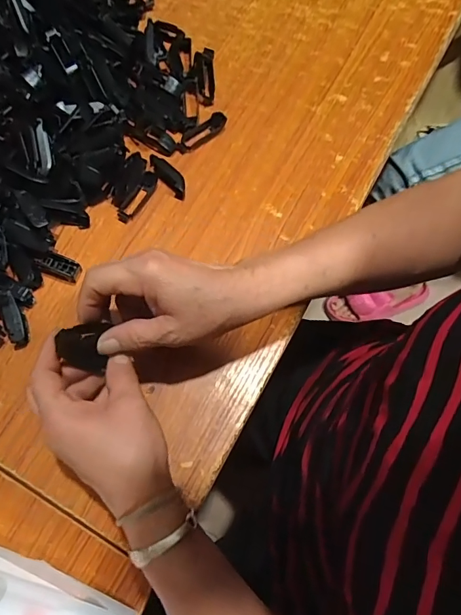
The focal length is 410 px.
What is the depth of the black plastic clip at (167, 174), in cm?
42.1
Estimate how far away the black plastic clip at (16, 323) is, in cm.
38.3
